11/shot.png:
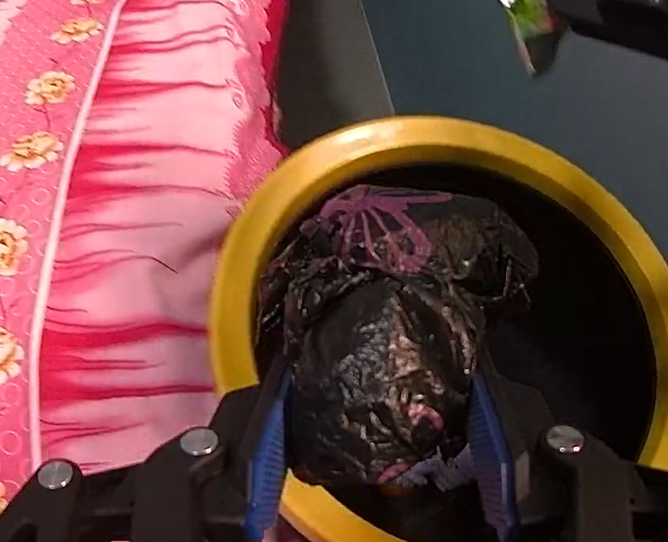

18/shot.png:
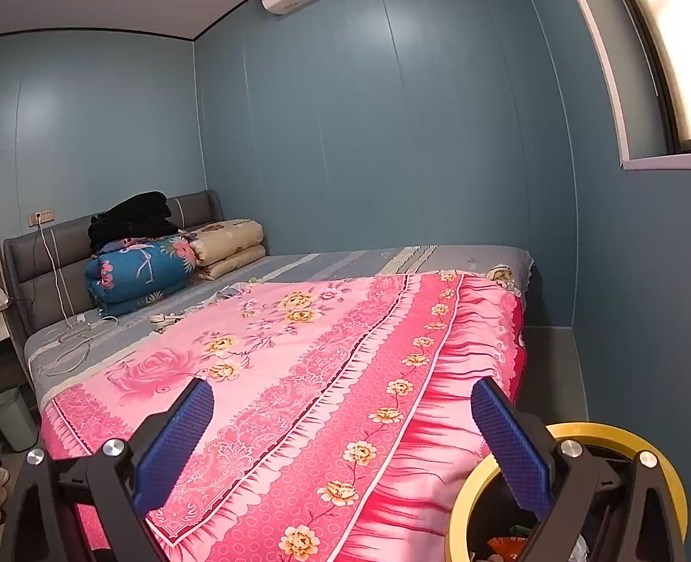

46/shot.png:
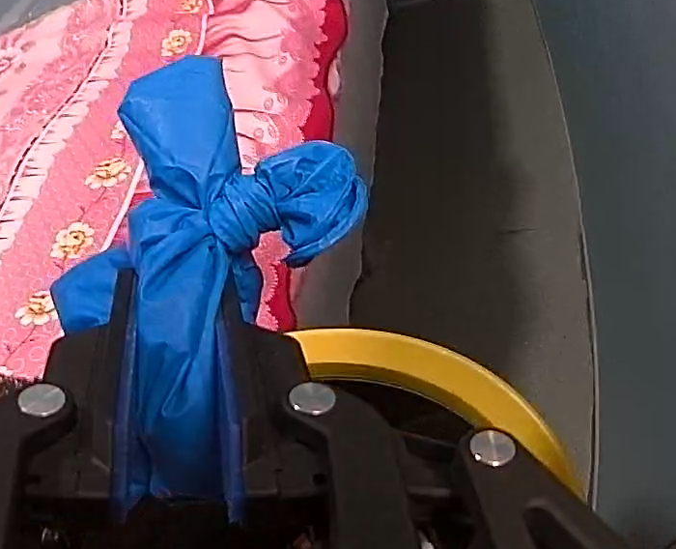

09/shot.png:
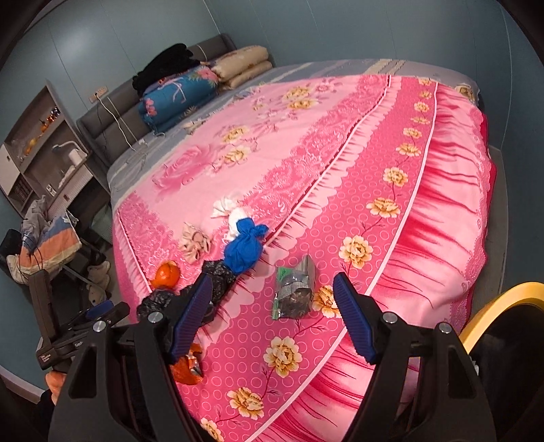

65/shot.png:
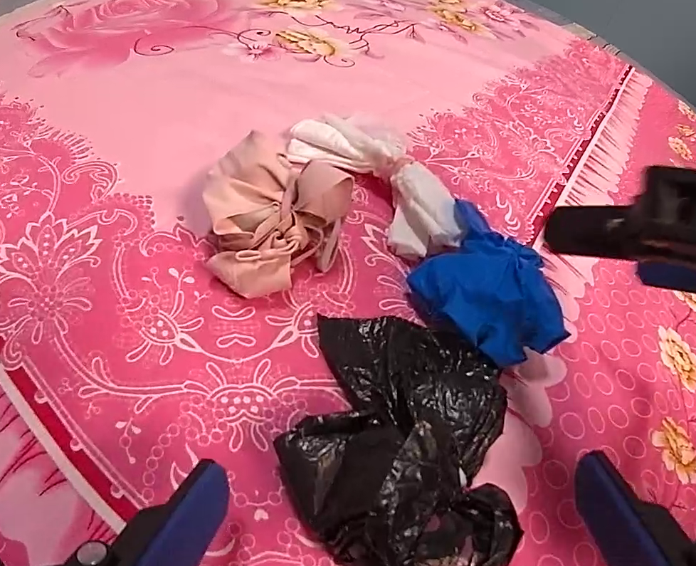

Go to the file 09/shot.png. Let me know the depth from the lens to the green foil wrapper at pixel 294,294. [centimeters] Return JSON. {"estimate_cm": 22.9}
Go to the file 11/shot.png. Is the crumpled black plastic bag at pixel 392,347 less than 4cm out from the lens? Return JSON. {"estimate": false}
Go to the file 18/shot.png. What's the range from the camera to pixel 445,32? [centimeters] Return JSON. {"estimate_cm": 131.7}
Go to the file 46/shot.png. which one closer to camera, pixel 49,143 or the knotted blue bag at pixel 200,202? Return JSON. {"estimate": "knotted blue bag at pixel 200,202"}
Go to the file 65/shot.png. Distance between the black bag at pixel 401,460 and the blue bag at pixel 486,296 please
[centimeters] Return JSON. {"estimate_cm": 9.6}
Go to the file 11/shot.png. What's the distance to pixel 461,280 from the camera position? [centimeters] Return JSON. {"estimate_cm": 12.0}
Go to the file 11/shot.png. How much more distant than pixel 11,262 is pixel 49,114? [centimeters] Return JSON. {"estimate_cm": 7.3}
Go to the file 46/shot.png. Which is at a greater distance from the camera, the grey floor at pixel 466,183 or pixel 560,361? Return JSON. {"estimate": "grey floor at pixel 466,183"}
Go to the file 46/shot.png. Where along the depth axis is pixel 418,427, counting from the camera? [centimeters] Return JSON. {"estimate_cm": 31.8}
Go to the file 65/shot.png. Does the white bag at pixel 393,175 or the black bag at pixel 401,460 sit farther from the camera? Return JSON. {"estimate": "white bag"}
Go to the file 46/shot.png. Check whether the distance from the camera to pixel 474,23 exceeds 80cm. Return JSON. {"estimate": true}
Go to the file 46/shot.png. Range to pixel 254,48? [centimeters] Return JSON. {"estimate_cm": 65.6}
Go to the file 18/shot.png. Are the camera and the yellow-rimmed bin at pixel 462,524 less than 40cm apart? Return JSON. {"estimate": true}
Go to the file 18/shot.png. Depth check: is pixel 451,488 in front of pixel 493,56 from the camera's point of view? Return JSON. {"estimate": true}
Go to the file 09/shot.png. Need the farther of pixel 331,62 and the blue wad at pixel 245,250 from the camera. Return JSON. {"estimate": "pixel 331,62"}
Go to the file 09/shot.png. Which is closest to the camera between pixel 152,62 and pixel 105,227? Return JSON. {"estimate": "pixel 152,62"}
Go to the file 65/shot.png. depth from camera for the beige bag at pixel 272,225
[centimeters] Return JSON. {"estimate_cm": 19.7}
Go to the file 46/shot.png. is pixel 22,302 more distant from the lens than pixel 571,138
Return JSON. {"estimate": false}
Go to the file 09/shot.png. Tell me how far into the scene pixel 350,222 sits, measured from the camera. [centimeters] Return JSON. {"estimate_cm": 31.4}
